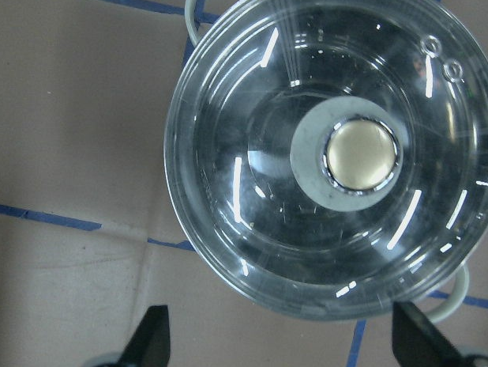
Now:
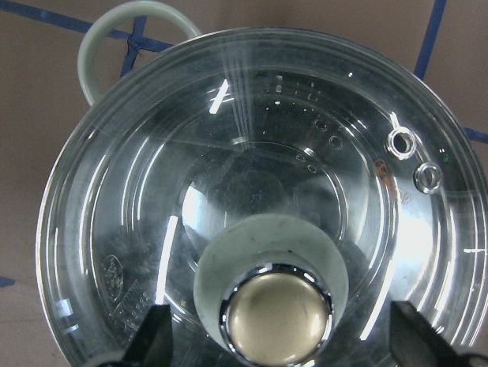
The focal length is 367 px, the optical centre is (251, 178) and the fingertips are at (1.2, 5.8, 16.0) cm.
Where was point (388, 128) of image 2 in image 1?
[418, 41]
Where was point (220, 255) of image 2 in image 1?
[309, 128]
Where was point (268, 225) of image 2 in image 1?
[341, 104]
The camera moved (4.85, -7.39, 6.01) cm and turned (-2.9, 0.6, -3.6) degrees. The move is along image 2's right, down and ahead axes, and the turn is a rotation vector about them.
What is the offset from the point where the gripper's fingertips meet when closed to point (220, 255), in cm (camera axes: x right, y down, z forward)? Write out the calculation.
In image 1: (309, 128)
Lens distortion: small
Without the rotation = (309, 128) rotated by (2.9, -0.6, 3.6) degrees = (309, 113)
Disparity in y = 113 − 255 = -142 px
Pixels from centre = 113 − 178 = -65 px
Depth = (focal length × move down − pixels from centre × move ahead) ÷ disparity = (367 × (-7.39) − (-65) × 6.01) ÷ (-142) = (-2712.13 − (-390.65)) ÷ (-142) = -2321.48 ÷ (-142) = 16.3 cm
Right of the camera = (x − centre x) × depth ÷ focal length = (220 − 251) × 16.3 ÷ 367 = -1.4 cm
Down from the camera = (y − centre y) × depth ÷ focal length = (255 − 178) × 16.3 ÷ 367 = 3.4 cm
Offset = (right, down, depth) − fingertips = (-1.4, 3.4, 16.3) − (1.2, 5.8, 16.0) = (-2.6, -2.4, 0.3) cm
Between the fingers? no
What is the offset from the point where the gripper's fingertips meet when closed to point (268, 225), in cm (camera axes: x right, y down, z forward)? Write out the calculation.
In image 1: (341, 104)
Lens distortion: small
Without the rotation = (341, 104) rotated by (2.9, -0.6, 3.6) degrees = (343, 90)
Disparity in y = 90 − 225 = -135 px
Pixels from centre = 90 − 178 = -88 px
Depth = (focal length × move down − pixels from centre × move ahead) ÷ disparity = (367 × (-7.39) − (-88) × 6.01) ÷ (-135) = (-2712.13 − (-528.88)) ÷ (-135) = -2183.25 ÷ (-135) = 16.2 cm
Right of the camera = (x − centre x) × depth ÷ focal length = (268 − 251) × 16.2 ÷ 367 = 0.8 cm
Down from the camera = (y − centre y) × depth ÷ focal length = (225 − 178) × 16.2 ÷ 367 = 2.1 cm
Offset = (right, down, depth) − fingertips = (0.8, 2.1, 16.2) − (1.2, 5.8, 16.0) = (-0.4, -3.7, 0.2) cm
Between the fingers? no
